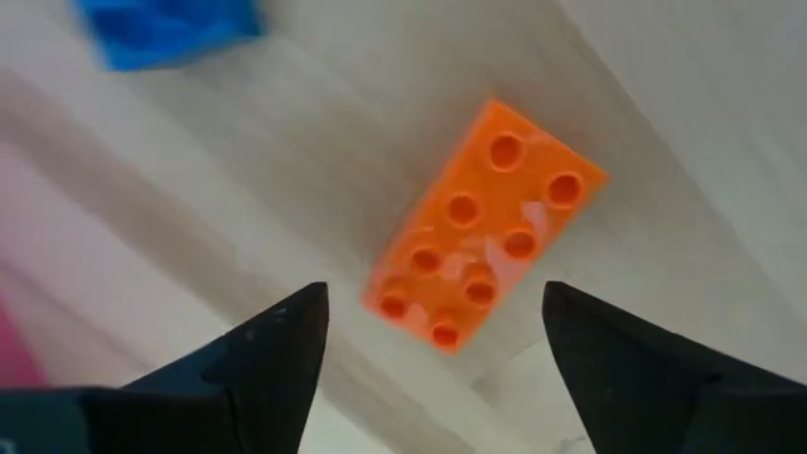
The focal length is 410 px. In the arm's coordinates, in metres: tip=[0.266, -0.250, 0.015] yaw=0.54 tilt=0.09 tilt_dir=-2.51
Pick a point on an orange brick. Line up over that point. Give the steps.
Orange brick: pixel (486, 240)
Where the gripper would land: (444, 302)
Gap right in the image ≈ 0.009 m
Gap up in the image ≈ 0.018 m
Image right, in the arm's axes = (cos(yaw), sin(yaw)) = (cos(0.54), sin(0.54)) = (0.858, 0.514)
Image up, in the arm's axes = (-sin(yaw), cos(yaw)) = (-0.514, 0.858)
Move = gap right × image right + gap up × image up = 0.009 × (0.858, 0.514) + 0.018 × (-0.514, 0.858) = (-0.002, 0.020) m
Target = tip + move = (0.266, -0.250) + (-0.002, 0.020) = (0.264, -0.230) m
Distance to move = √((-0.002)² + 0.020²) = 0.02010 m
Lined up before the move (within 0.02 m)? 0.02010 ≥ 0.02, so no
